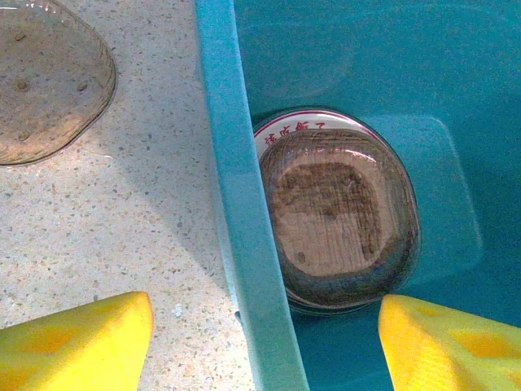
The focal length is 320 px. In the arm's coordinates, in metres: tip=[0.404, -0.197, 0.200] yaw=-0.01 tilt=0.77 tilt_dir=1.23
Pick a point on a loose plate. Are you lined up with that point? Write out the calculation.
Loose plate: at (45, 81)
Going straight down, the gripper lands at: (260, 310)
Gap right in the picture ≈ -0.140 m
Gap up in the picture ≈ 0.170 m
Picture right, in the arm's axes = (cos(yaw), sin(yaw)) = (cos(-0.01), sin(-0.01)) = (1.000, -0.010)
Picture up, in the arm's axes = (-sin(yaw), cos(yaw)) = (0.010, 1.000)
Move = gap right × picture right + gap up × picture up = -0.140 × (1.000, -0.010) + 0.170 × (0.010, 1.000) = (-0.138, 0.171) m
Target = tip + move = (0.404, -0.197) + (-0.138, 0.171) = (0.266, -0.026) m
Length of the move = √((-0.138)² + 0.171²) = 0.220 m
Lined up (within 0.02 m)? 0.220 ≥ 0.02, so no
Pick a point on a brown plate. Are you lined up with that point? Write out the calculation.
Brown plate: at (342, 220)
Going straight down, the gripper lands at: (260, 310)
Gap right in the picture ≈ 0.112 m
Gap up in the picture ≈ 0.056 m
Picture right, in the arm's axes = (cos(yaw), sin(yaw)) = (cos(-0.01), sin(-0.01)) = (1.000, -0.010)
Picture up, in the arm's axes = (-sin(yaw), cos(yaw)) = (0.010, 1.000)
Move = gap right × picture right + gap up × picture up = 0.112 × (1.000, -0.010) + 0.056 × (0.010, 1.000) = (0.113, 0.055) m
Target = tip + move = (0.404, -0.197) + (0.113, 0.055) = (0.517, -0.142) m
Length of the move = √(0.113² + 0.055²) = 0.126 m
Lined up (within 0.02 m)? 0.126 ≥ 0.02, so no
